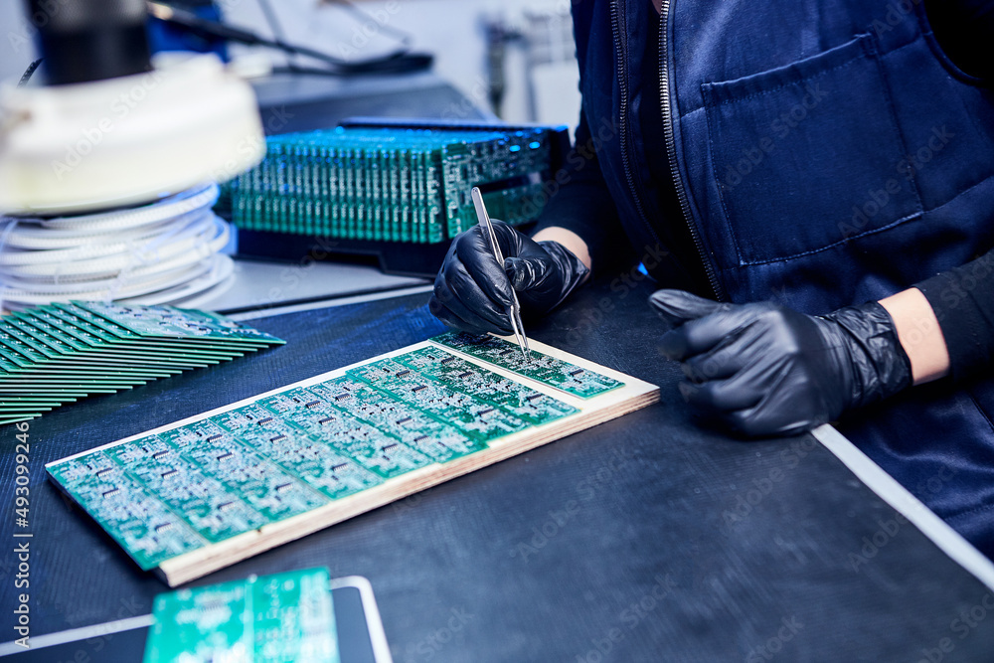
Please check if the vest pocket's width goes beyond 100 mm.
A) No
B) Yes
B
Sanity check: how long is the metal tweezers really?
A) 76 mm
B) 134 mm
B
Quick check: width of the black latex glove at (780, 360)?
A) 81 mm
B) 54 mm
A
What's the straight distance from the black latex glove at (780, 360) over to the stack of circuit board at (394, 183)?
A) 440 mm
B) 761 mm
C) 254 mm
A
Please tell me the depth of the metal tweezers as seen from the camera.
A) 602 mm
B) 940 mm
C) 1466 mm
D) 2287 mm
B
